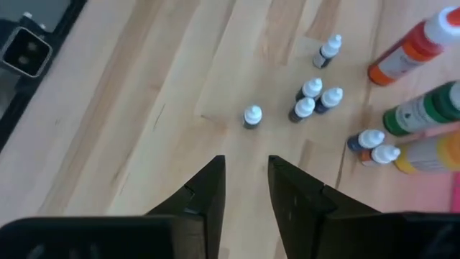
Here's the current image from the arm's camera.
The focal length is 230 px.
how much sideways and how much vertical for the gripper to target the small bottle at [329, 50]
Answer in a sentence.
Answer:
For a straight-on approach to the small bottle at [329, 50], shift the end effector 3.8 inches to the right and 1.9 inches up.
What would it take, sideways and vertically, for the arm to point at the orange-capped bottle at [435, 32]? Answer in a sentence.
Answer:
For the TCP to aim directly at the orange-capped bottle at [435, 32], the required in-plane correction is 6.6 inches to the right and 2.5 inches up.
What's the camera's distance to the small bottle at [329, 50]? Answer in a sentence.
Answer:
From the lens, the small bottle at [329, 50] is about 9.9 inches away.
